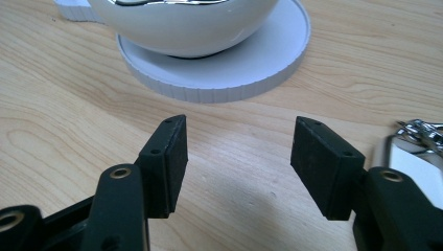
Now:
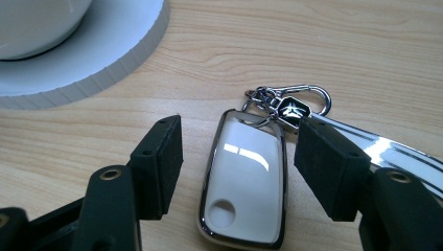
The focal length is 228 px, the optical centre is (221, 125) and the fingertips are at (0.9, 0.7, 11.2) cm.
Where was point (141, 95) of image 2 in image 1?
[290, 107]
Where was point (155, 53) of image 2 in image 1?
[297, 72]
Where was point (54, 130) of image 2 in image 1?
[214, 123]
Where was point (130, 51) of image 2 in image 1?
[287, 67]
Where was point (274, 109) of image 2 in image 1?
[436, 143]
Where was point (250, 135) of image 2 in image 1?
[414, 162]
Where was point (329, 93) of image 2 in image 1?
out of view
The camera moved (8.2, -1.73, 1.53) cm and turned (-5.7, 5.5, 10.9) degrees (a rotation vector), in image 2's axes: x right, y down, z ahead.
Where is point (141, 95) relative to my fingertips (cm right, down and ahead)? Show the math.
In image 1: (290, 107)
Lens distortion: small
With the camera's turn undone = (290, 107) rotated by (5.7, -5.5, -10.9) degrees = (261, 74)
Disparity in x = 261 − 141 = 120 px
Pixels from centre = 261 − 221 = 40 px
Depth = (focal length × move right − pixels from centre × move ahead) ÷ disparity = (228 × 8.2 − 40 × 1.53) ÷ 120 = (1869.6 − 61.2) ÷ 120 = 1808.4 ÷ 120 = 15.1 cm
Right of the camera = (x − centre x) × depth ÷ focal length = (141 − 221) × 15.1 ÷ 228 = -5.3 cm
Down from the camera = (y − centre y) × depth ÷ focal length = (95 − 125) × 15.1 ÷ 228 = -2.0 cm
From the fingertips = (right, down, depth) − fingertips = (-5.3, -2.0, 15.1) − (0.9, 0.7, 11.2) = (-6.2, -2.7, 3.9) cm
Would the fingertips close on that exact spot? no
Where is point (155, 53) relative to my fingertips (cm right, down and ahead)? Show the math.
In image 1: (297, 72)
Lens distortion: small
With the camera's turn undone = (297, 72) rotated by (5.7, -5.5, -10.9) degrees = (262, 38)
Disparity in x = 262 − 155 = 107 px
Pixels from centre = 262 − 221 = 41 px
Depth = (focal length × move right − pixels from centre × move ahead) ÷ disparity = (228 × 8.2 − 41 × 1.53) ÷ 107 = (1869.6 − 62.73) ÷ 107 = 1806.87 ÷ 107 = 16.9 cm
Right of the camera = (x − centre x) × depth ÷ focal length = (155 − 221) × 16.9 ÷ 228 = -4.9 cm
Down from the camera = (y − centre y) × depth ÷ focal length = (53 − 125) × 16.9 ÷ 228 = -5.3 cm
From the fingertips = (right, down, depth) − fingertips = (-4.9, -5.3, 16.9) − (0.9, 0.7, 11.2) = (-5.8, -6.0, 5.7) cm
Would the fingertips close on that exact spot? no
